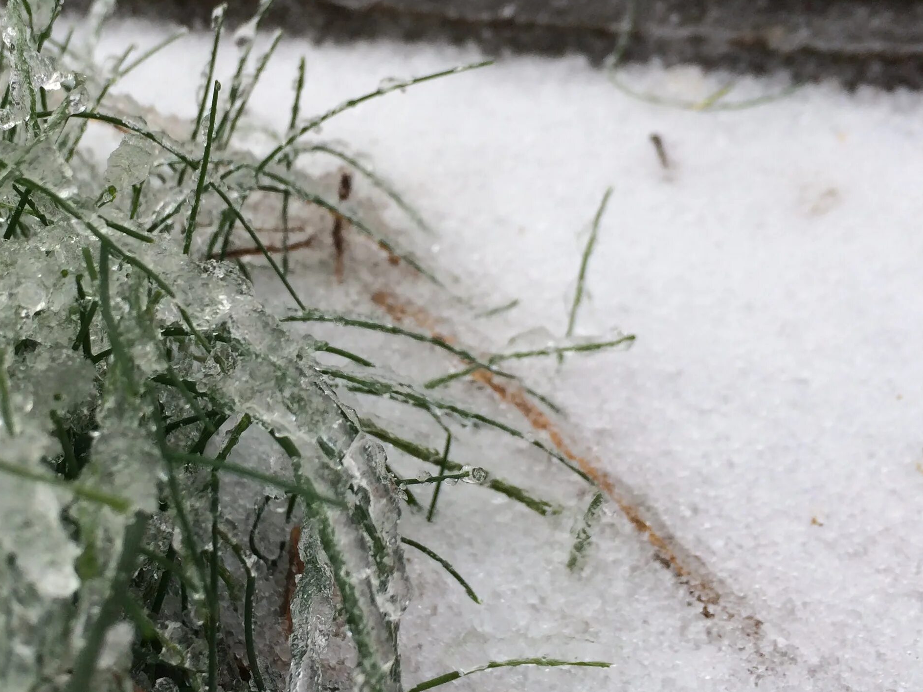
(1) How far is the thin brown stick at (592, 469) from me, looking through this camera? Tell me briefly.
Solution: Along the camera's viewing axis, the thin brown stick at (592, 469) is 248 millimeters out.
